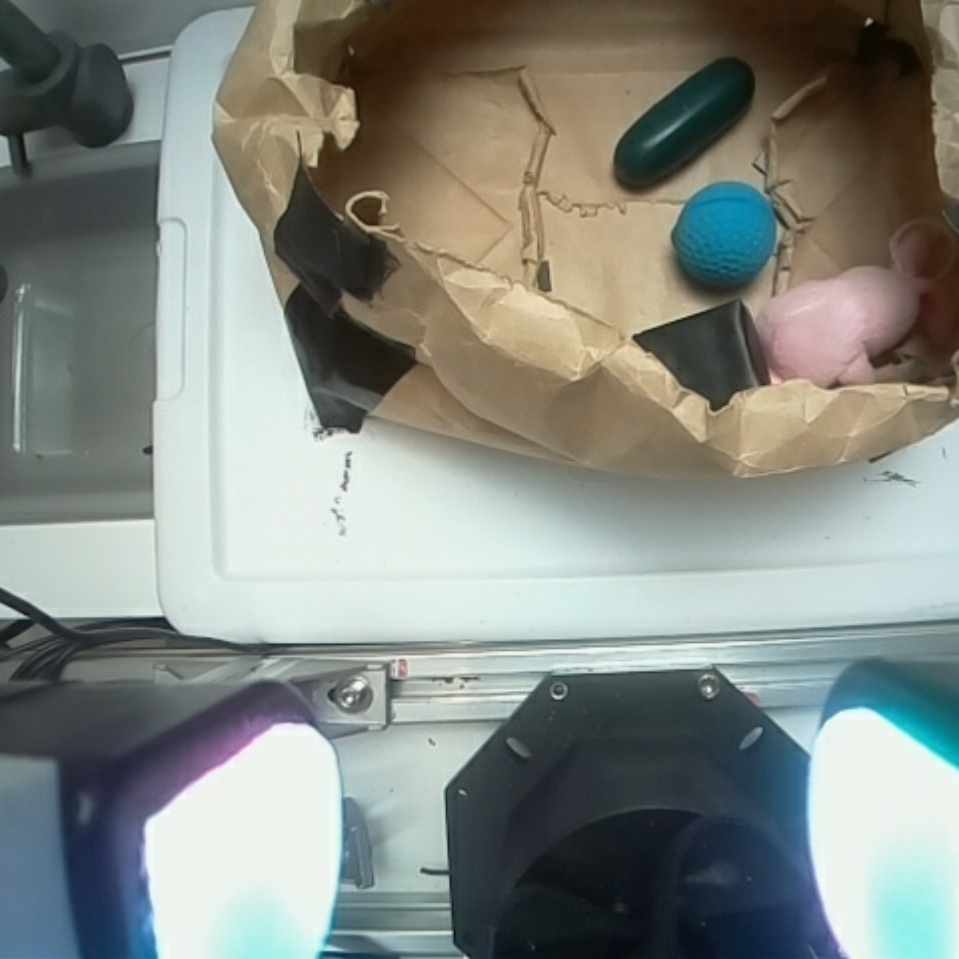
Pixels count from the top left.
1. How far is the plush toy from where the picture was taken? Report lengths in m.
approximately 0.250 m
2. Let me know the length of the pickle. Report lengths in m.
approximately 0.074 m
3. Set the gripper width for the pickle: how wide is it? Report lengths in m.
approximately 0.027 m
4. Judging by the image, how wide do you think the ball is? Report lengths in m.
approximately 0.041 m
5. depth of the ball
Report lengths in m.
approximately 0.255 m
